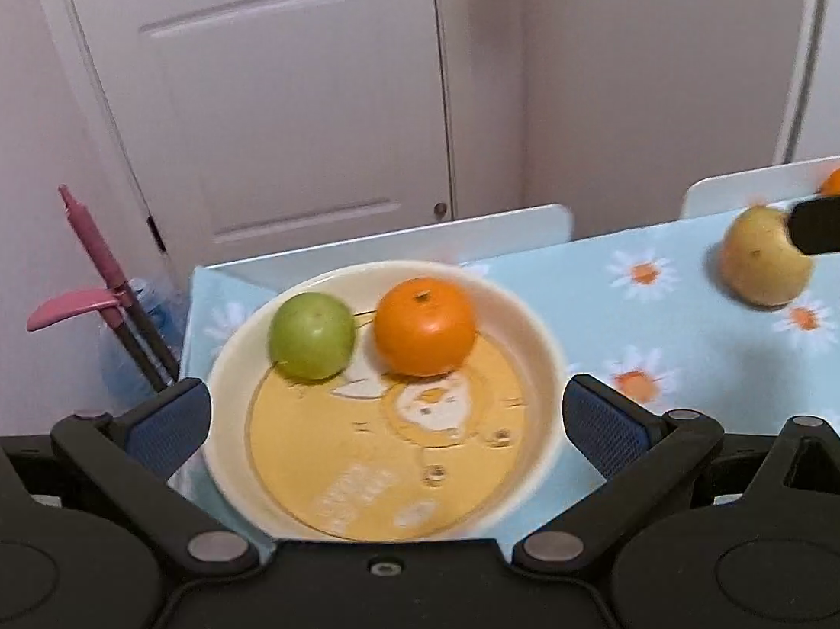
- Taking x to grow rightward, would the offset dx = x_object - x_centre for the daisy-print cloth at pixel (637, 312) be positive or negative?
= positive
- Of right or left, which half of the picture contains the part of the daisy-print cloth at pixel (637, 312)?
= right
